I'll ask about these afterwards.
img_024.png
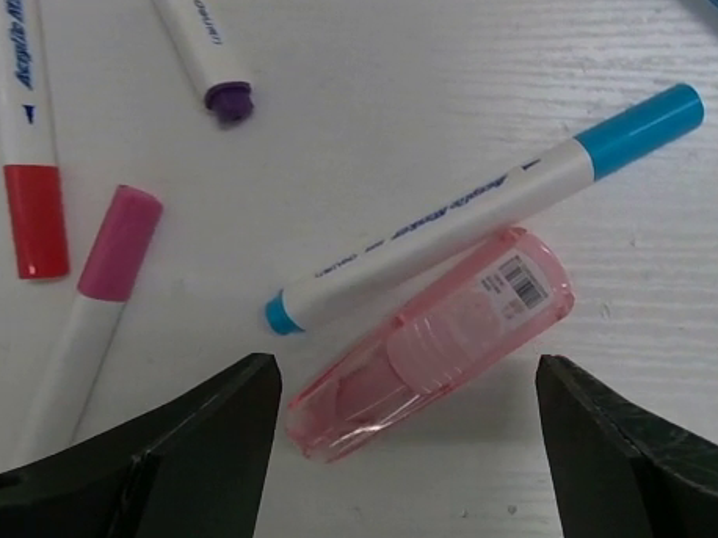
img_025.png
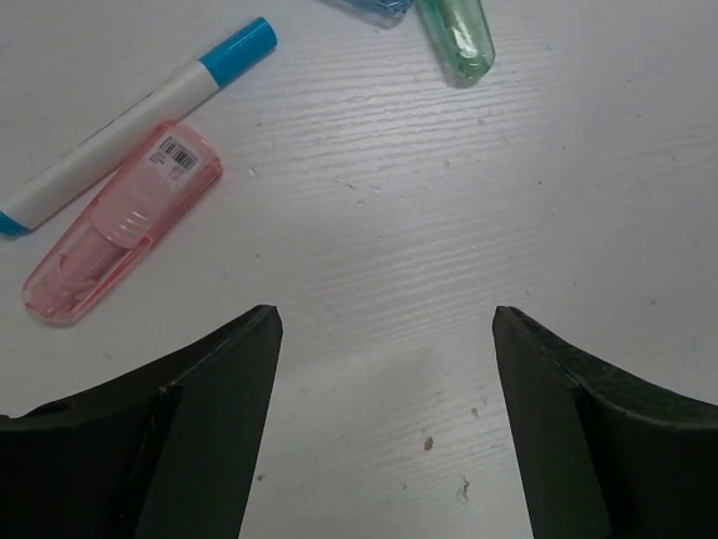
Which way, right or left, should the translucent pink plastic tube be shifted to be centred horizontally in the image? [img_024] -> left
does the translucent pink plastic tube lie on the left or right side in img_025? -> left
